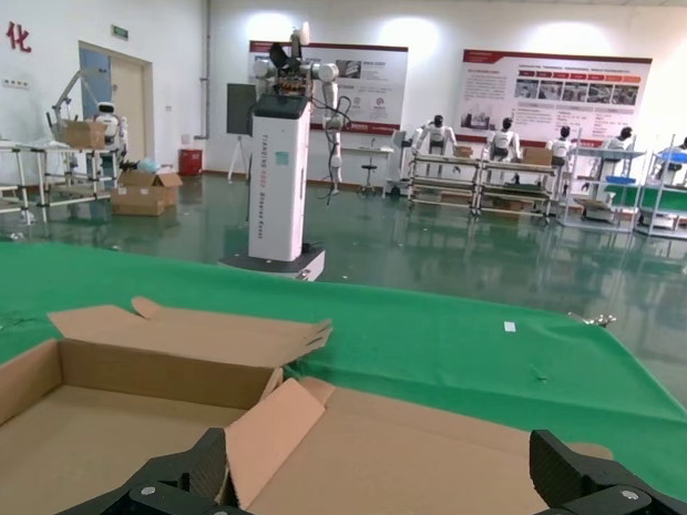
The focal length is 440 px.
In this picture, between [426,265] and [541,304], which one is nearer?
[541,304]

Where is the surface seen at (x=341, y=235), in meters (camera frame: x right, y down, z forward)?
(-0.016, -0.220, 4.339)

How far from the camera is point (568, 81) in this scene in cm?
583.7

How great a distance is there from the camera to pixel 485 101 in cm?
611.2

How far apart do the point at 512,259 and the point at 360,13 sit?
4.294 m

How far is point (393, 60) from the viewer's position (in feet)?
20.219

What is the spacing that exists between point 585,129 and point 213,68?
5549mm

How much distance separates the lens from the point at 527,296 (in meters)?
3.134

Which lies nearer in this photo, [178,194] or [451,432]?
[451,432]

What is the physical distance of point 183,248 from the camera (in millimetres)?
3657

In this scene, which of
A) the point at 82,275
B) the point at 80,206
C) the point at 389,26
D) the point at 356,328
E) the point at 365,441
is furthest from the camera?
the point at 389,26

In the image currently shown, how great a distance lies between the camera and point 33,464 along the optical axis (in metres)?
0.358

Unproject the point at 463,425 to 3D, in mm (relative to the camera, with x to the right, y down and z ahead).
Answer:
(124, 174, 444)

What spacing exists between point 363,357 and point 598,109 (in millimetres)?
6656

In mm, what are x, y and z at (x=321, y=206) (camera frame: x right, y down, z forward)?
(-270, -637, 5460)

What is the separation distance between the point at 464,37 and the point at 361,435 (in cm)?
664.9

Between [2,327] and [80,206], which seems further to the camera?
[80,206]

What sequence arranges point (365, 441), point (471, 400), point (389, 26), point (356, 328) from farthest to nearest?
point (389, 26), point (356, 328), point (471, 400), point (365, 441)

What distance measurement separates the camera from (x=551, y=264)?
154.06 inches

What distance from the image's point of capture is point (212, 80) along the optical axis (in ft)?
22.227

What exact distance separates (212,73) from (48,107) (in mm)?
2606

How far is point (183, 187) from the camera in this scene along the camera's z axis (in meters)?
6.140

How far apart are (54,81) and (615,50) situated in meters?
6.922
